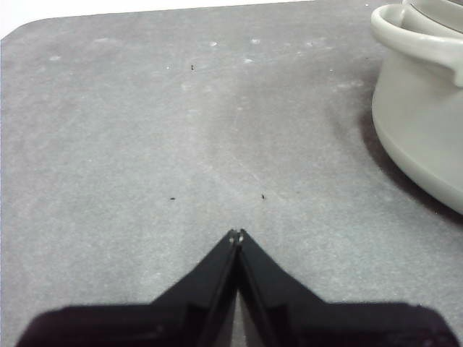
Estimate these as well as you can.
You're looking through the wrist camera. How would you move to aim straight at the pot located at 417,106, in centimeters?

11.8 cm to the right; 3.7 cm up

From the jaws, how far left or right is the lid located at 445,12, in centimeters?

11.7 cm to the right

Along the gripper's pointing direction, would the pot located at 417,106 lie beyond a 5.8 cm advance? Return a boolean.

true

how far till the fingertips are even with the lid located at 445,12
In centimeters, please.

about 8.8 cm

What vertical correction in the tool frame aligns the tool tip with the lid located at 445,12, in centimeters?

9.2 cm up

